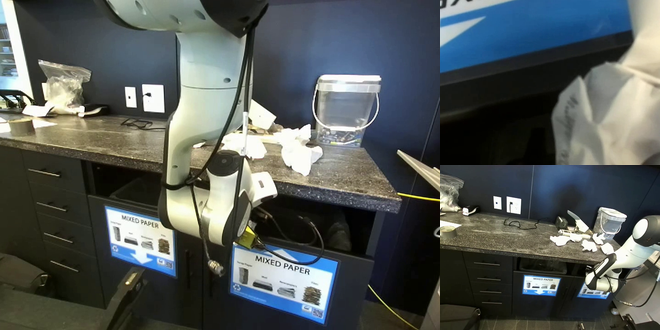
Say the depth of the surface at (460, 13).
~0.159 m
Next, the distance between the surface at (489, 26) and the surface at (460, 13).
~0.022 m
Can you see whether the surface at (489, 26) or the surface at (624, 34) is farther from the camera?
the surface at (489, 26)
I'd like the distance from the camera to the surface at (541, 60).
~0.129 m
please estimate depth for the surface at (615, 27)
~0.128 m
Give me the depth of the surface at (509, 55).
~0.135 m
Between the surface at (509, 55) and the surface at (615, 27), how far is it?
~0.051 m
